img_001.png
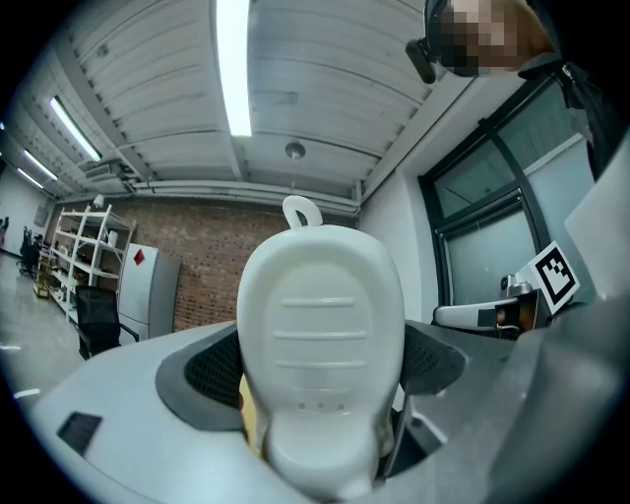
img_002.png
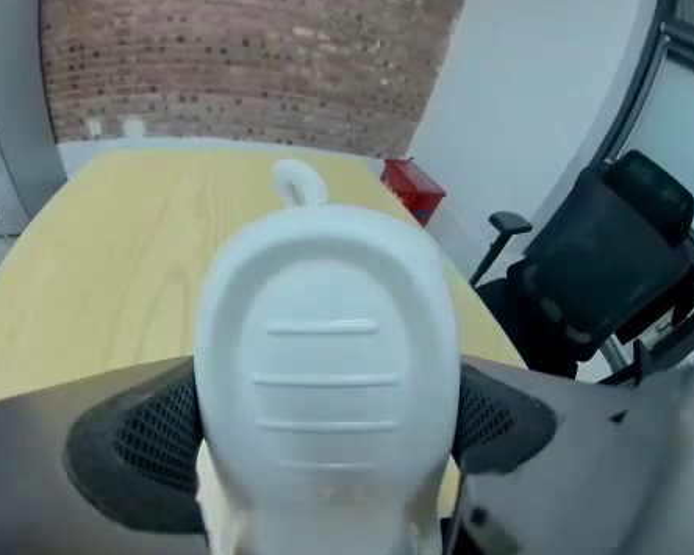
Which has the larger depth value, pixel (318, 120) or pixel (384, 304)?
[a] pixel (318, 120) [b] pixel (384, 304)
[a] pixel (318, 120)
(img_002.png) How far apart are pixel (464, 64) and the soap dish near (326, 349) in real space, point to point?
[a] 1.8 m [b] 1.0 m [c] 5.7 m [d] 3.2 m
[a] 1.8 m
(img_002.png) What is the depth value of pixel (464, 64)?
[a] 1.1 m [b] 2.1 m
[a] 1.1 m
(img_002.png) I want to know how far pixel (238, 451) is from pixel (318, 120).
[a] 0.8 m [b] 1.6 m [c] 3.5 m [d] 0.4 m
[b] 1.6 m
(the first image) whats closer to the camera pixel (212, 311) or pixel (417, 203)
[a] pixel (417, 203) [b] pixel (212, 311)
[a] pixel (417, 203)
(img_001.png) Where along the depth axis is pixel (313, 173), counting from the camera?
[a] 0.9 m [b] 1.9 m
[b] 1.9 m
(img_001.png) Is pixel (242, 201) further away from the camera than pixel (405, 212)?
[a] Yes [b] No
[a] Yes
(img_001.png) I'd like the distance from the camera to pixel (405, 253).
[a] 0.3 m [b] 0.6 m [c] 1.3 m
[c] 1.3 m
